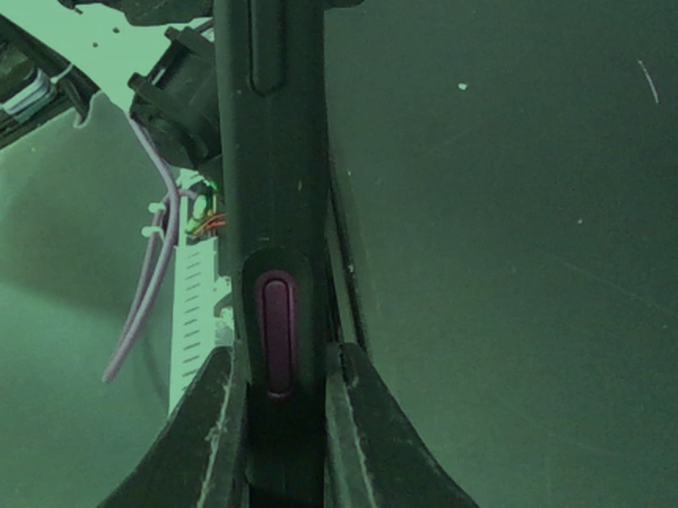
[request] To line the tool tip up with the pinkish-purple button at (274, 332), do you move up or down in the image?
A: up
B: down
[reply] A
